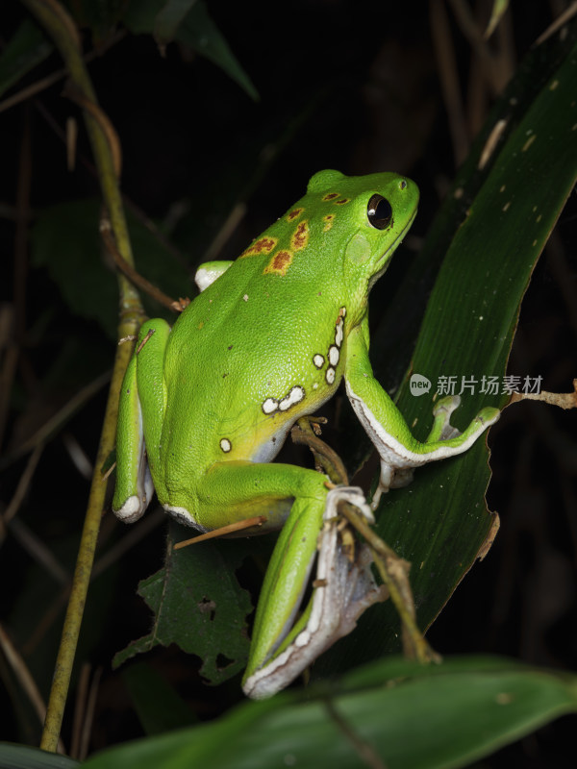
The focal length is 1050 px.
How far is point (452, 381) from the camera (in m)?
0.225
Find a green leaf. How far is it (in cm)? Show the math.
Pixel: (198, 606)
Opposite edges: (181, 527), (212, 682)
Size in pixels = sqrt((212 - 181)**2 + (682 - 527)**2) = 158 px
Real size ~ 3.7 cm
Distance = focal length * real size / size in pixels = 1050 * 3.7 / 158 = 24.6 cm
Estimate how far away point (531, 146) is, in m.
0.251
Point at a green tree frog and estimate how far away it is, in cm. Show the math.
Pixel: (259, 397)
Opposite edges: (247, 693), (316, 174)
Size in pixels = sqrt((316 - 247)**2 + (693 - 174)**2) = 524 px
Real size ~ 11.3 cm
Distance = focal length * real size / size in pixels = 1050 * 11.3 / 524 = 22.6 cm
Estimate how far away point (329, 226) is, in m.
0.243
